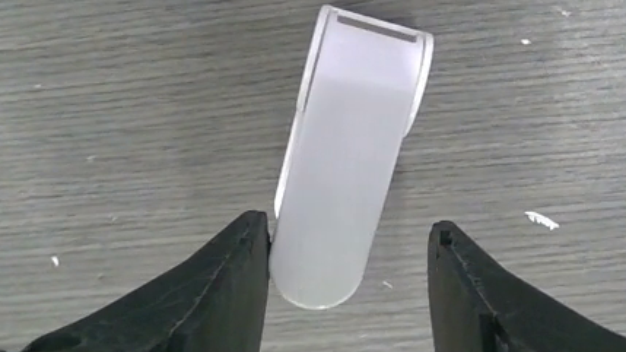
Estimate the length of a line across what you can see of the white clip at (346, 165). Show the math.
Physical size ≈ 2.5 cm
Edge pixels: (288, 149), (392, 178)
Size in the image = √((392 - 288)² + (178 - 149)²) = 108 px
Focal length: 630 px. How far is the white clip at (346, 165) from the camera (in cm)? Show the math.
Depth = focal length × physical size / size in the image = 630 × 2.5 / 108 = 14.6 cm
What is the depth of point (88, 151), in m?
0.17
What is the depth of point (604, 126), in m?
0.17
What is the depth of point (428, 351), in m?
0.20
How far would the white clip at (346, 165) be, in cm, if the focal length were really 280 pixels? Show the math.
Depth = focal length × physical size / size in the image = 280 × 2.5 / 108 = 6.5 cm
